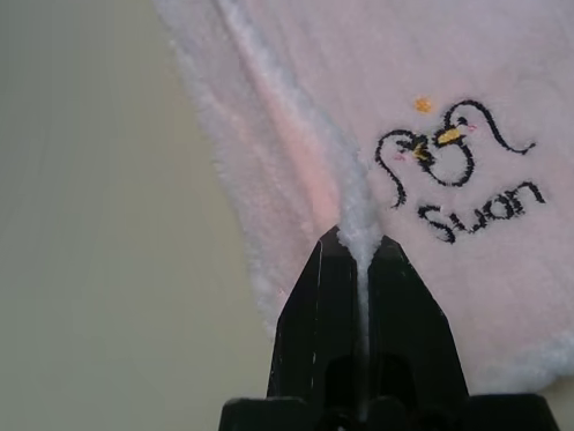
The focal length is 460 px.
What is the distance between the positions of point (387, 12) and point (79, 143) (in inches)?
4.95

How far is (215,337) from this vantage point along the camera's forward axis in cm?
13.8

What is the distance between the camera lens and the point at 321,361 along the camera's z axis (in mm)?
79

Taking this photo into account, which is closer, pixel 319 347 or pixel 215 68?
pixel 319 347

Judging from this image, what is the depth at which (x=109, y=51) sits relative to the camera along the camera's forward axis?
0.576ft

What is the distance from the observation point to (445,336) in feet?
0.269

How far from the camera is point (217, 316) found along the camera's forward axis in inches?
5.53

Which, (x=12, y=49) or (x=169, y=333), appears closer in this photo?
(x=169, y=333)

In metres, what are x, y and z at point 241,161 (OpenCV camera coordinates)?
(-0.014, -0.017, 0.143)

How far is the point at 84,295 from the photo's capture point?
0.467 ft

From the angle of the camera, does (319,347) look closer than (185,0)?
Yes

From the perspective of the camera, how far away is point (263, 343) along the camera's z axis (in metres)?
0.137

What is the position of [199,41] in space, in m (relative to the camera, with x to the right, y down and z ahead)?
(-0.031, -0.062, 0.160)

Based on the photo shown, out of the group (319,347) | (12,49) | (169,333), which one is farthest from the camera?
(12,49)

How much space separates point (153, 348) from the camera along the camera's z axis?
0.449ft

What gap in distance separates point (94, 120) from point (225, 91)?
0.051 m

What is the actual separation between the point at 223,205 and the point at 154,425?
68mm

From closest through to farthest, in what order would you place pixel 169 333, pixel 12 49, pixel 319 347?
pixel 319 347 < pixel 169 333 < pixel 12 49

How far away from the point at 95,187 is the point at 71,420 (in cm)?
7.1

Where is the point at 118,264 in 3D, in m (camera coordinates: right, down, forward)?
(-0.053, 0.015, 0.146)

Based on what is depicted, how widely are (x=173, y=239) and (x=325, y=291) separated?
0.069m

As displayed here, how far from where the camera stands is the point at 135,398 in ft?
0.433

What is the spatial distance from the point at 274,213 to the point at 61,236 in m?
0.070
